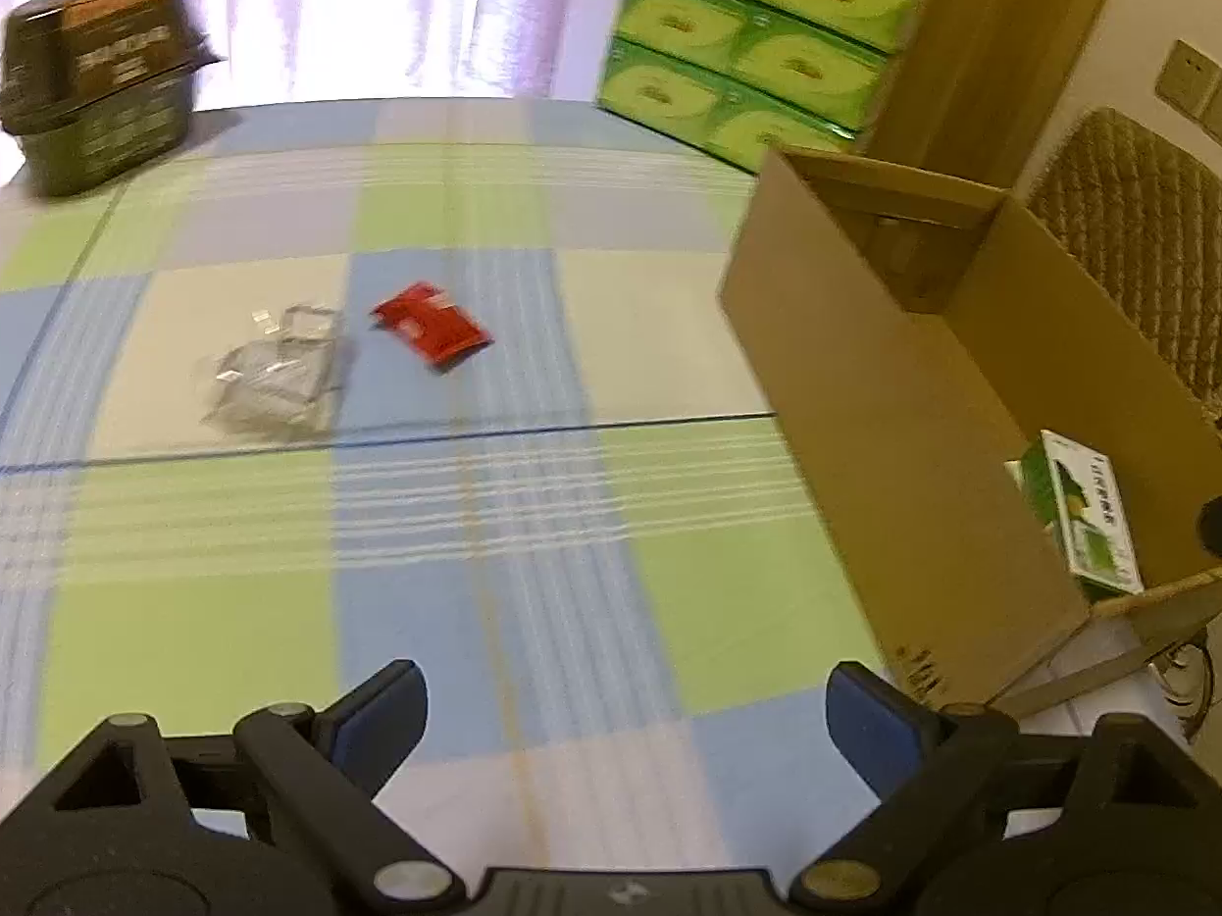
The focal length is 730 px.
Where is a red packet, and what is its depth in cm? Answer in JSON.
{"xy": [428, 324], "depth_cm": 40.7}
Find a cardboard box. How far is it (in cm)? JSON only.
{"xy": [899, 416], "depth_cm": 31.5}
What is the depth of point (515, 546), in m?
0.34
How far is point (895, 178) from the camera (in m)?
0.43
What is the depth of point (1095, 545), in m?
0.34
